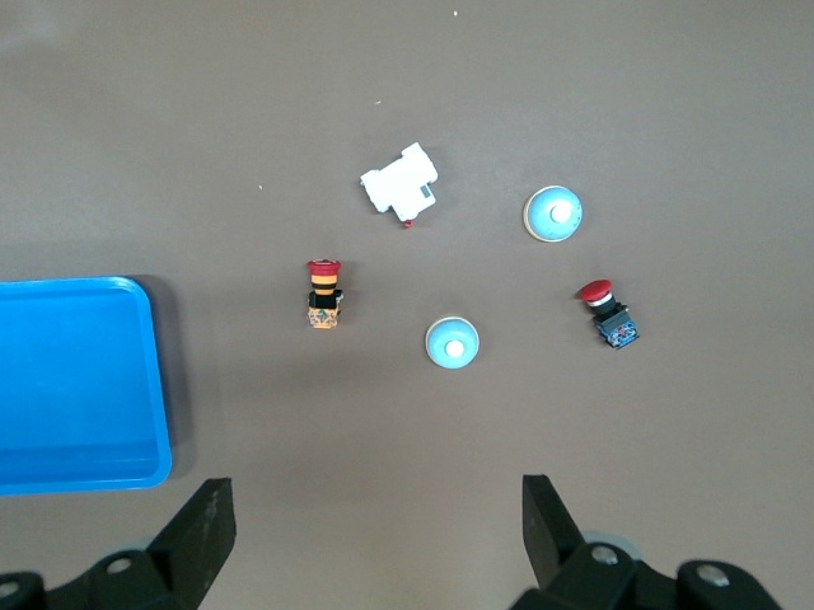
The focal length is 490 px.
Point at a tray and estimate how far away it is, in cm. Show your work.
Location: (83, 418)
Edges: (76, 278), (86, 489)
Size in the image = √((86 − 76)² + (489 − 278)²) = 211 px
Actual size ≈ 26.0 cm
Depth = focal length × actual size / size in the image = 490 × 26.0 / 211 = 60.4 cm
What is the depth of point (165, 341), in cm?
60.3
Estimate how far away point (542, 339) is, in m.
0.601
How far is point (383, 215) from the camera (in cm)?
57.9
